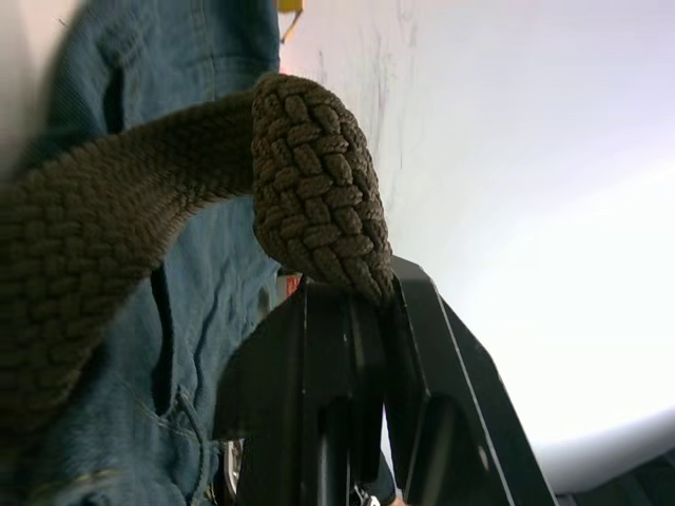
depth check: the woven strap seen at (317,191) vs the spot at pixel (47,41), which is farther
Reply in plain English.
The spot at pixel (47,41), I'd say.
How far do you reckon the spot at pixel (454,366) is from the woven strap seen at (317,191)? Give it in inches. Reply in plain English.
Looks like 1.5 inches.
The spot at pixel (454,366) vs the spot at pixel (286,108): is the first one farther from the camera?
no
In this image, which is closer: the spot at pixel (285,125) or the spot at pixel (249,63)? Reply in plain English.
The spot at pixel (285,125) is closer.
what depth is the spot at pixel (62,357) at
Give it in inches. Reply in plain English.
3.3 inches, roughly.
Straight-line distance, the spot at pixel (286,108) to the spot at pixel (62,357)? Give it in inches. Reply in plain English.
I'd say 2.7 inches.
